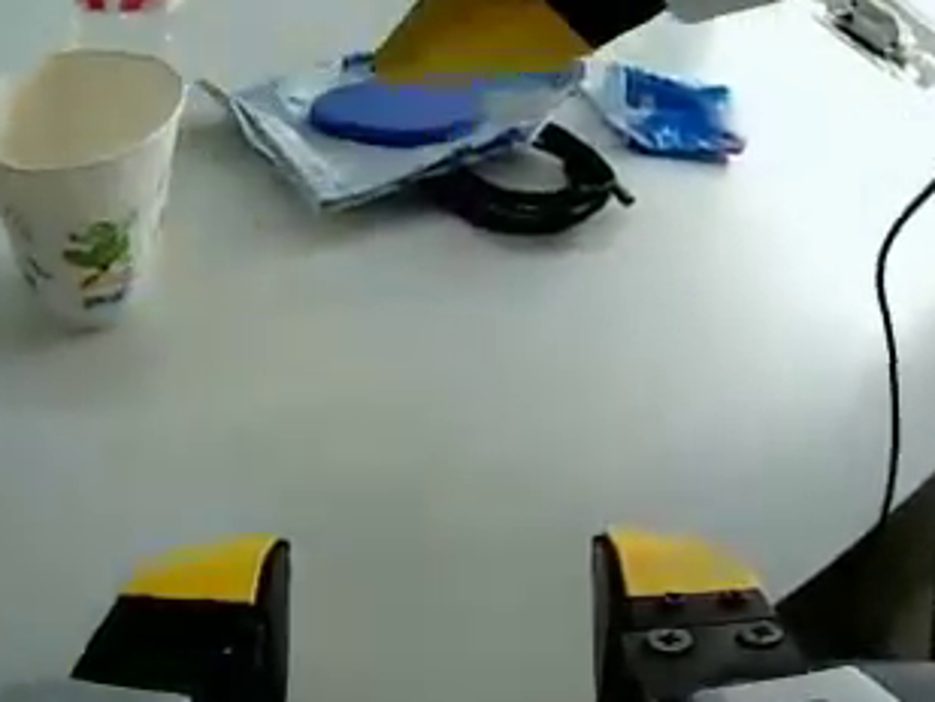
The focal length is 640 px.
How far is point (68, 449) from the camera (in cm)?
17.0
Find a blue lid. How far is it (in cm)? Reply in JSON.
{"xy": [373, 113], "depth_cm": 32.1}
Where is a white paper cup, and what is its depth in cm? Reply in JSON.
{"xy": [71, 137], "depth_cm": 19.8}
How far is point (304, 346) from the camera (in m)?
0.228
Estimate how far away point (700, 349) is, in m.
0.289
